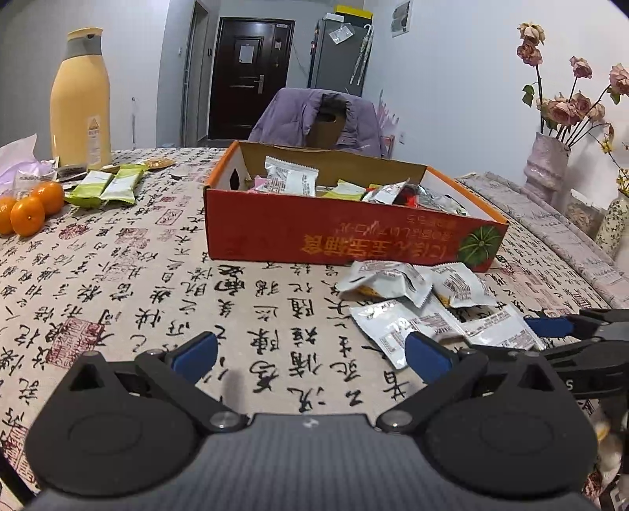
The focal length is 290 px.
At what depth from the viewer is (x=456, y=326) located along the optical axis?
215 mm

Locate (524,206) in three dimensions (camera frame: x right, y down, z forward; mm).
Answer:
(580, -151, 639)

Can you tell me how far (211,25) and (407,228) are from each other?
15.428 feet

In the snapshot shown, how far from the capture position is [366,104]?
115.7 cm

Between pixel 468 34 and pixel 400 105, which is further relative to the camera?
pixel 400 105

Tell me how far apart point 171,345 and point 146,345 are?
0.019 meters

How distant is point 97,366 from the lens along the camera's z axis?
0.224ft

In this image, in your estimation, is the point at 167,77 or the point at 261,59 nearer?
the point at 167,77

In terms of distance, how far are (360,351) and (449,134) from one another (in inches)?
59.89

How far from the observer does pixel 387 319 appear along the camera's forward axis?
0.207 m

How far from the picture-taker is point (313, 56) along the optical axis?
2522 millimetres

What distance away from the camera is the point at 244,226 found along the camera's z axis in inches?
9.84

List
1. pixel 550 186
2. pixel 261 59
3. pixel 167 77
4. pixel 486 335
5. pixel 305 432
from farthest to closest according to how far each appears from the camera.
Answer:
1. pixel 261 59
2. pixel 167 77
3. pixel 550 186
4. pixel 486 335
5. pixel 305 432

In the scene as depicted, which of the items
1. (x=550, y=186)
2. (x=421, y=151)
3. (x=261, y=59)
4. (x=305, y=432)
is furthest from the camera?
(x=261, y=59)

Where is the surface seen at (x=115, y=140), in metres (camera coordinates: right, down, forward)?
(-1.887, -1.168, 2.179)

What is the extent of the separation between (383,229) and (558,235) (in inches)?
22.79

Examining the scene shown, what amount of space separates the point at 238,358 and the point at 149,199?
29.9cm

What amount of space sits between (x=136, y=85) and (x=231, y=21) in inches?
99.57

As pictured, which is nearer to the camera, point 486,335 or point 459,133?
point 486,335

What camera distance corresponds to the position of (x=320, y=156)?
1.453 feet

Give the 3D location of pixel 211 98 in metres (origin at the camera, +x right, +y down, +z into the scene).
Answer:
(-1.588, -2.590, 3.941)

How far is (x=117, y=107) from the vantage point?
6.615 feet

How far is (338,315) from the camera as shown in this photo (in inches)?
9.02
